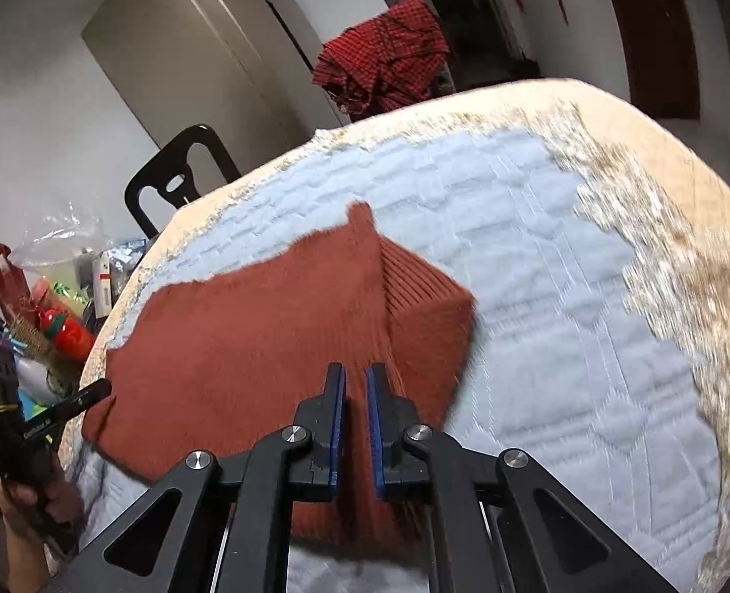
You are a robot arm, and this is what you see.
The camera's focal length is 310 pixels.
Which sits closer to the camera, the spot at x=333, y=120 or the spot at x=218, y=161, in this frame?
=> The spot at x=218, y=161 is in front.
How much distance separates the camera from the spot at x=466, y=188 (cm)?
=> Looks like 21.6cm.
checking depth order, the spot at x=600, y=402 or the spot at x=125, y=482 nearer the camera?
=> the spot at x=600, y=402
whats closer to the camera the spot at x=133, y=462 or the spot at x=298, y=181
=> Pretty sure it's the spot at x=133, y=462.
